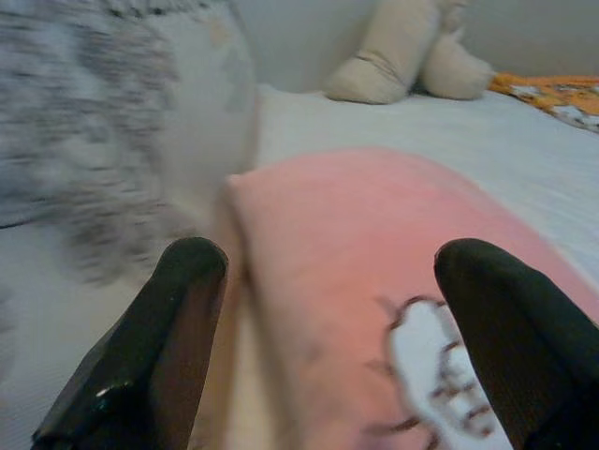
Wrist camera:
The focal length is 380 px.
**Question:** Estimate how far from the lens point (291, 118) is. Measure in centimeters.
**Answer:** about 91.3 cm

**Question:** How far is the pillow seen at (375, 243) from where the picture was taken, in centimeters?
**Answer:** about 26.5 cm

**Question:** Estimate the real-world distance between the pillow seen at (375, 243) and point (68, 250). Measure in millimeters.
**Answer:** about 186 mm

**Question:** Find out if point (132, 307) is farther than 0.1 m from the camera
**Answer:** no

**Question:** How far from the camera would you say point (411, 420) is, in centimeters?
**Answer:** about 16.7 cm

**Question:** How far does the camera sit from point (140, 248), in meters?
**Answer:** about 0.266 m

